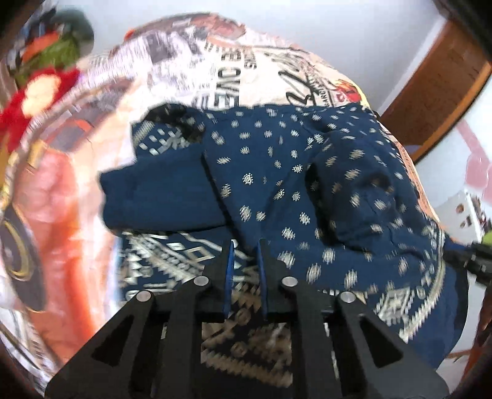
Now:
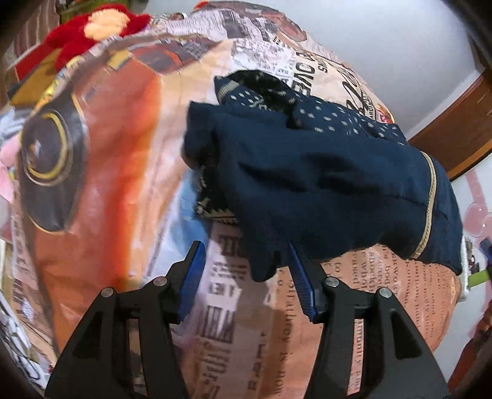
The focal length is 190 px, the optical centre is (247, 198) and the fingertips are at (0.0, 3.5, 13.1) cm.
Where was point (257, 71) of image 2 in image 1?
[165, 105]
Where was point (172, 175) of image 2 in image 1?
[103, 248]
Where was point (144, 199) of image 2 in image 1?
[87, 275]
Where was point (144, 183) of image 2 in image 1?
[85, 262]
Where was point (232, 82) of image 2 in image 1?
[146, 124]
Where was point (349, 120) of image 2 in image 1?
[279, 125]
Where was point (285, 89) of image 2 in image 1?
[193, 115]
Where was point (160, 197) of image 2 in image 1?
[98, 271]
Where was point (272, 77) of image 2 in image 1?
[179, 106]
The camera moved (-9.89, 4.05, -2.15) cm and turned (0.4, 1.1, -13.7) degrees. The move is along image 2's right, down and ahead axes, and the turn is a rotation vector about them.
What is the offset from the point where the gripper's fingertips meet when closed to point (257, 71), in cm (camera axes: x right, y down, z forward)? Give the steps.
In image 1: (165, 105)
Lens distortion: too large to triangulate
Depth by eye ≈ 25.0 cm
Right of the camera ≈ 1.7 cm
Down from the camera ≈ -19.9 cm
Offset = (right, down, depth) − fingertips = (1.7, -19.9, 25.0) − (0.0, 3.5, 13.1) = (1.7, -23.4, 11.9) cm
Between the fingers? no
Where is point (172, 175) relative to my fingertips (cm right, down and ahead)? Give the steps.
In image 1: (103, 248)
Lens distortion: too large to triangulate
Depth by eye ≈ 18.1 cm
Right of the camera ≈ -7.6 cm
Down from the camera ≈ -2.3 cm
Offset = (right, down, depth) − fingertips = (-7.6, -2.3, 18.1) − (0.0, 3.5, 13.1) = (-7.6, -5.8, 5.0) cm
Between the fingers? no
